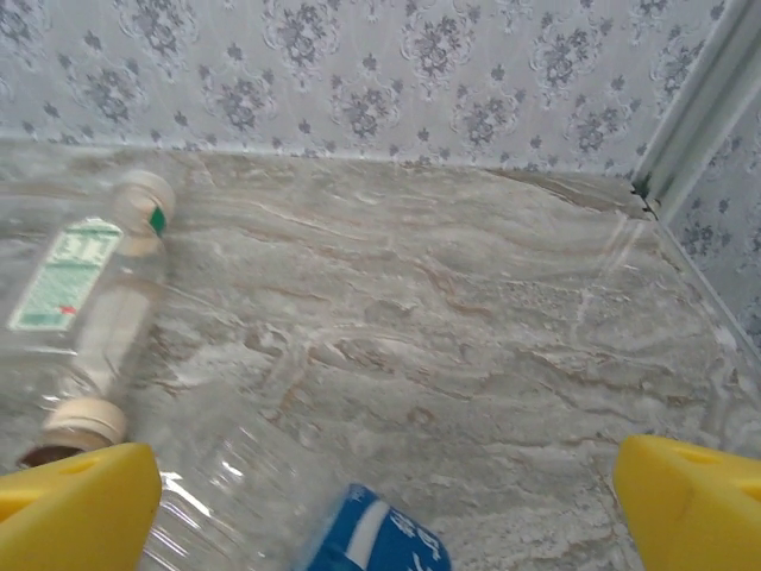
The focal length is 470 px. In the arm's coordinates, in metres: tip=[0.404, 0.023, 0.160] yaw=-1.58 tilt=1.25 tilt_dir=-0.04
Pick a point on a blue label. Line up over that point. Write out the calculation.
Blue label: pixel (364, 543)
Spot straight below the gripper: below the image
Error right in the image ~ 0.000 m
Error up in the image ~ 0.010 m
Image right, in the arm's axes = (cos(yaw), sin(yaw)) = (cos(-1.58), sin(-1.58)) = (-0.009, -1.000)
Image up, in the arm's axes = (-sin(yaw), cos(yaw)) = (1.000, -0.009)
Move = error right * image right + error up * image up = 0.000 * (-0.009, -1.000) + 0.010 * (1.000, -0.009) = (0.010, 0.000) m
Goal = tip + move = (0.404, 0.023) + (0.010, 0.000) = (0.414, 0.023) m
Distance to move = sqrt(0.010**2 + 0.000**2) = 0.010 m
Already lined up (within 0.02 m)? 0.010 < 0.02, so yes
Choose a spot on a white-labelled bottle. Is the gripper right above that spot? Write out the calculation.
White-labelled bottle: pixel (86, 286)
Spot straight below the gripper: below the image
Error right in the image ~ -0.140 m
Error up in the image ~ 0.124 m
Image right, in the arm's axes = (cos(yaw), sin(yaw)) = (cos(-1.58), sin(-1.58)) = (-0.009, -1.000)
Image up, in the arm's axes = (-sin(yaw), cos(yaw)) = (1.000, -0.009)
Move = error right * image right + error up * image up = -0.140 * (-0.009, -1.000) + 0.124 * (1.000, -0.009) = (0.125, 0.139) m
Goal = tip + move = (0.404, 0.023) + (0.125, 0.139) = (0.529, 0.162) m
Distance to move = sqrt(0.125**2 + 0.139**2) = 0.187 m
Lined up (within 0.02 m)? 0.187 >= 0.02, so no
